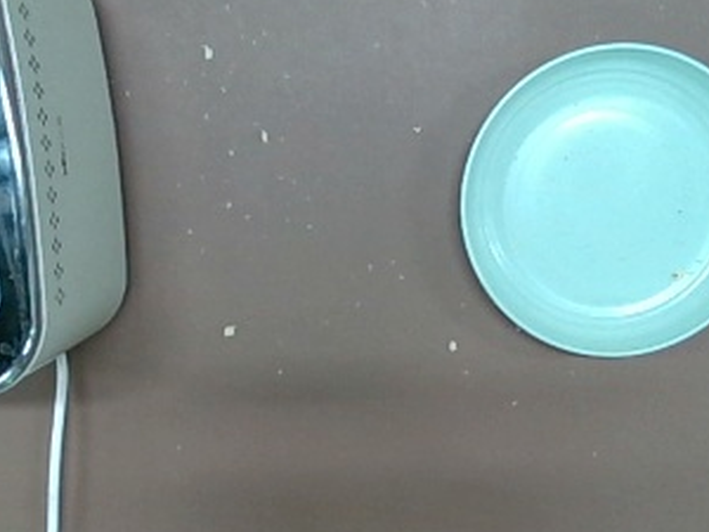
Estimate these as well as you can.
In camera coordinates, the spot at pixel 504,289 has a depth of 59.9 centimetres.
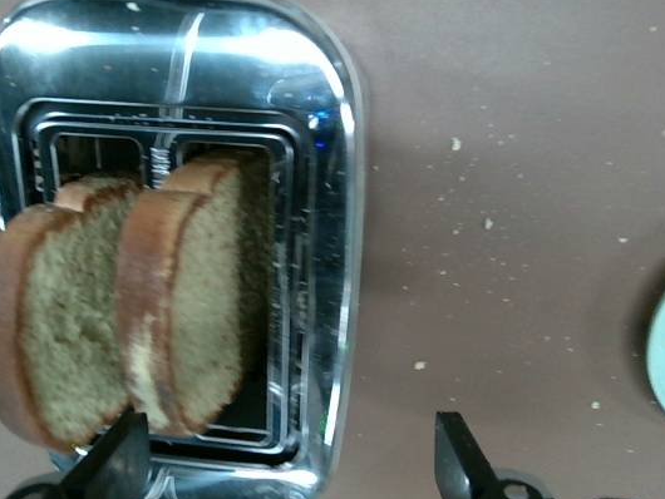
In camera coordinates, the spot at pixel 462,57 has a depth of 33.0 centimetres.
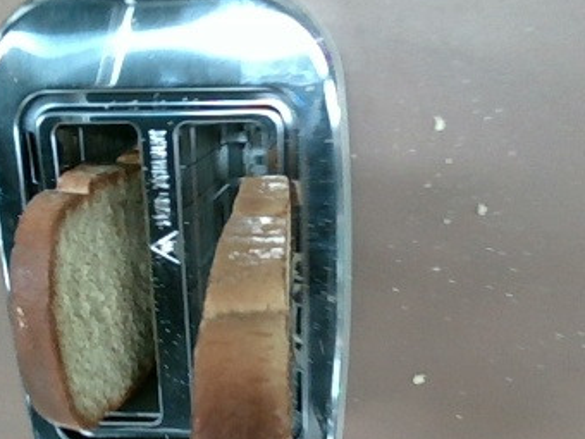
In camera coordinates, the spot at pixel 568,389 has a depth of 48.2 centimetres.
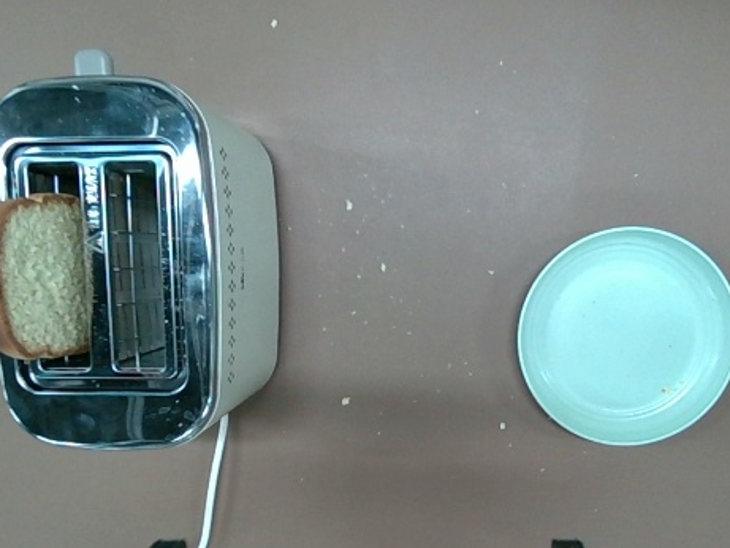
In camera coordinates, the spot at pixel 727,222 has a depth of 53.6 centimetres.
